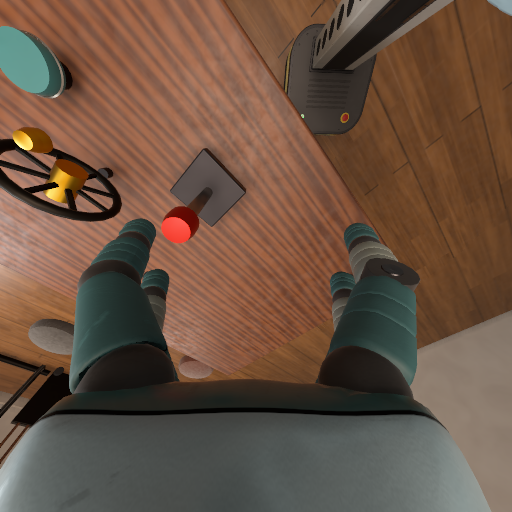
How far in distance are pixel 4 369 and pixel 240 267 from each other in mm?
4301

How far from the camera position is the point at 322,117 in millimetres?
1080

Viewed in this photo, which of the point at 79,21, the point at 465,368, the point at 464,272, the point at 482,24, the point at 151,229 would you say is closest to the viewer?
the point at 151,229

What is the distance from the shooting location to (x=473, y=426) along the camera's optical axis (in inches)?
78.89

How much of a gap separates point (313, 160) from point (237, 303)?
0.790 meters

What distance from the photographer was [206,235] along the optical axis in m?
0.851

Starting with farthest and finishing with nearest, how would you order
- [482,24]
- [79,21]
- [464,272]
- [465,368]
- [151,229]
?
[465,368], [464,272], [482,24], [79,21], [151,229]

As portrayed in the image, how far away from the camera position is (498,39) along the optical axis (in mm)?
1105

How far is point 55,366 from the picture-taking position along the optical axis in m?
2.742

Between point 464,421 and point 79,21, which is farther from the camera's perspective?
point 464,421

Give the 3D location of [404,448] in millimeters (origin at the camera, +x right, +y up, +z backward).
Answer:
(21, -27, -27)

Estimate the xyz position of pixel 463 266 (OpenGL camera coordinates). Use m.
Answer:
(2.137, -0.108, -1.959)

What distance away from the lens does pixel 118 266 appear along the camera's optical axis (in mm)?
70

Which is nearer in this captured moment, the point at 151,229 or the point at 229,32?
the point at 151,229

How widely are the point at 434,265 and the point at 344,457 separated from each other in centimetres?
264.0

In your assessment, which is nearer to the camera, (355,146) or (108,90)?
(108,90)

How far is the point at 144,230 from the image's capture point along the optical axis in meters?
0.103

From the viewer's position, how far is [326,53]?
79.4cm

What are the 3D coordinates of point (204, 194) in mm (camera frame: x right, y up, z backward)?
(-164, 196, -606)

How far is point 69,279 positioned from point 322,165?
4.269 feet

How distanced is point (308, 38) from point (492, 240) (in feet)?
7.741

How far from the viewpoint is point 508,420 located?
6.189 feet

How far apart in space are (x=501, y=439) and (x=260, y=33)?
3928 mm
